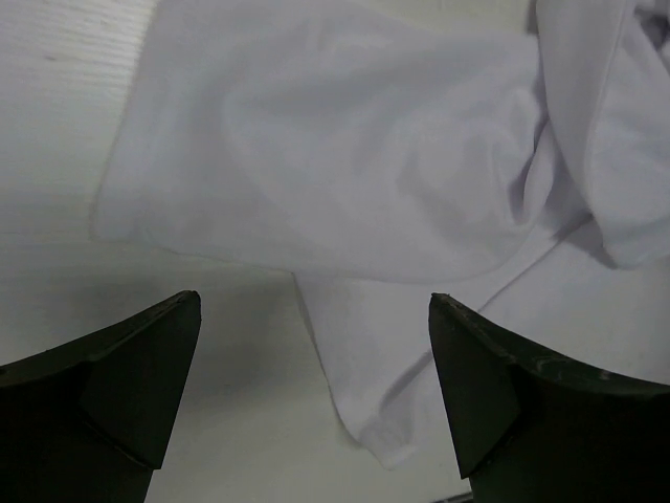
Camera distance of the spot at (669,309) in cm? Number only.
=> 38.7
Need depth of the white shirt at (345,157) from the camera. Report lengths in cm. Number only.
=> 22.6
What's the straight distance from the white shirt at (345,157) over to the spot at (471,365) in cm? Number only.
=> 14.9
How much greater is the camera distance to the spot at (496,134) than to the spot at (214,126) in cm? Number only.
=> 6.2
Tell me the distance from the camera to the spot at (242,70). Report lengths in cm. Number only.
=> 19.5
